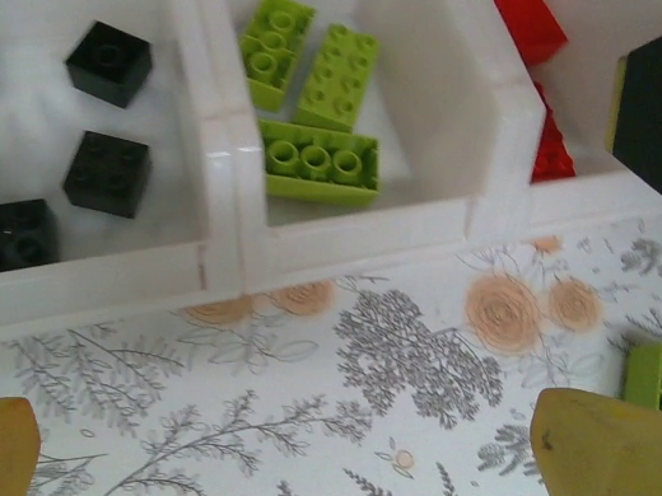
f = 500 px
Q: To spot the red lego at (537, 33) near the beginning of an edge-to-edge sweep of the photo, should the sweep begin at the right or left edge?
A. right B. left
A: A
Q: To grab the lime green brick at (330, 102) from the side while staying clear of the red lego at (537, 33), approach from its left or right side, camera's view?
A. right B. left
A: B
